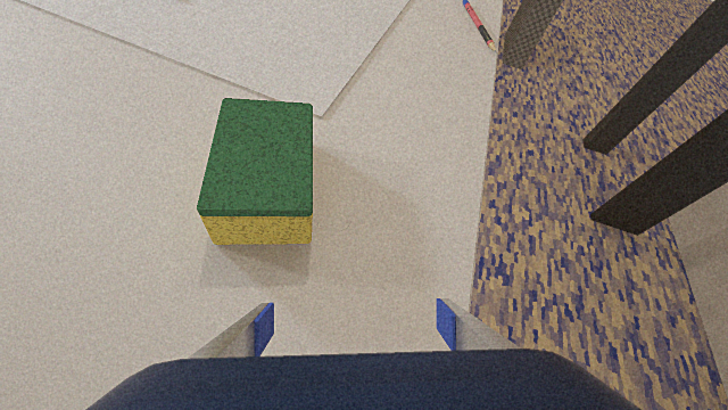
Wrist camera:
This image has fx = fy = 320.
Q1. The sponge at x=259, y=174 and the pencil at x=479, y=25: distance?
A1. 37.2 centimetres

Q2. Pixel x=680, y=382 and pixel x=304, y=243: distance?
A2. 146.7 centimetres

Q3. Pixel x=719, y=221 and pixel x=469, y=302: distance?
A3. 167.2 centimetres

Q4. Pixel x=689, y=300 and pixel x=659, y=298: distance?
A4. 13.5 centimetres

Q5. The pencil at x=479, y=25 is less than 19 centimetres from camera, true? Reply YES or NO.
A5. NO

